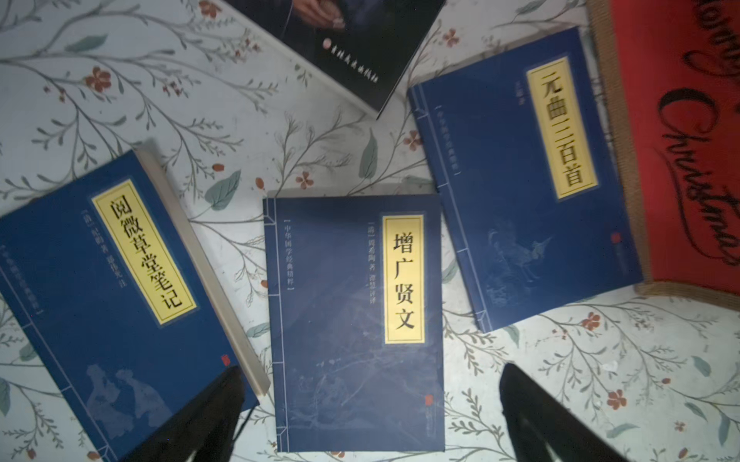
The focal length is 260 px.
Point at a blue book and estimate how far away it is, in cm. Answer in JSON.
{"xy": [522, 166], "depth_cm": 19.4}
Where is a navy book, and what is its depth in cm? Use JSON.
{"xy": [114, 295], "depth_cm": 18.0}
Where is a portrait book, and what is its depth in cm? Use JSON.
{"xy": [353, 42], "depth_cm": 17.3}
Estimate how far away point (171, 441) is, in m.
0.063
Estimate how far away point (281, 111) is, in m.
0.189
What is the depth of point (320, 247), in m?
0.188
